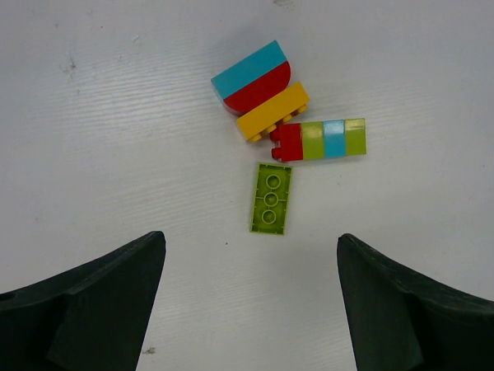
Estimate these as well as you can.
Q1. Suppose the gripper extends 200 millimetres forward. Do the fingertips end up short of the point level with the narrow green brick seen at 273,177?
A: Yes
B: No
A1. B

Q2. Which way — right or left — should the gripper move to line up with the narrow green brick seen at 273,177?
A: left
B: right
A2. B

Q3. Using the wrist camera's axes, express the position of the narrow green brick seen at 273,177 relative to the yellow brick seen at 253,124 as left/right, up/down and forward/back distances.
A: 18 millimetres to the right, 42 millimetres up and 27 millimetres forward
B: 18 millimetres to the right, 42 millimetres down and 27 millimetres forward
A3. B

